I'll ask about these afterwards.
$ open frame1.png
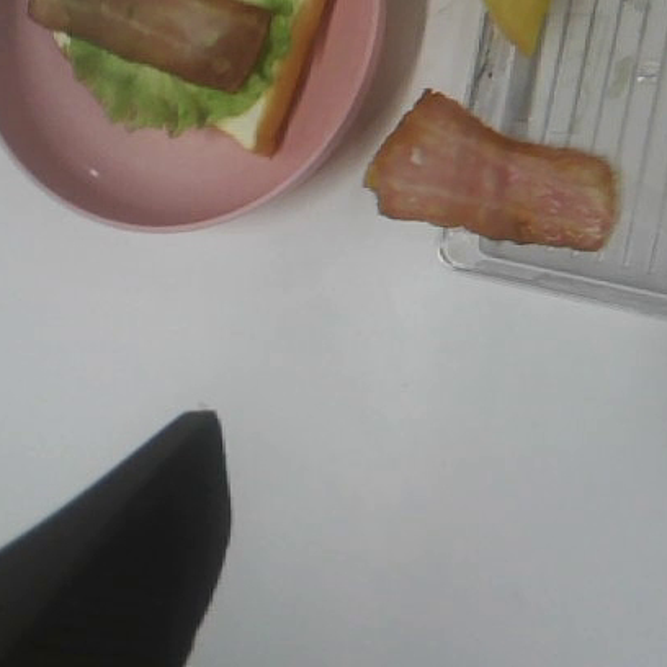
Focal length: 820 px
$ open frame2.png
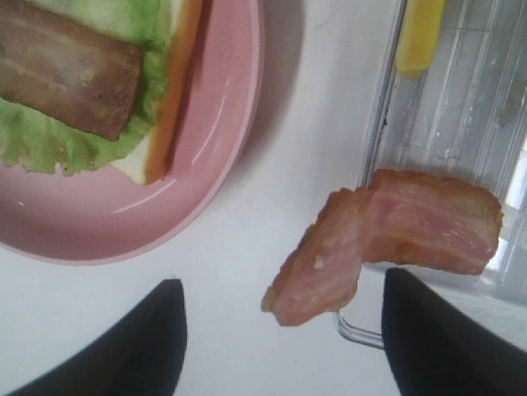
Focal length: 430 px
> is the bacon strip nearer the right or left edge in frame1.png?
right
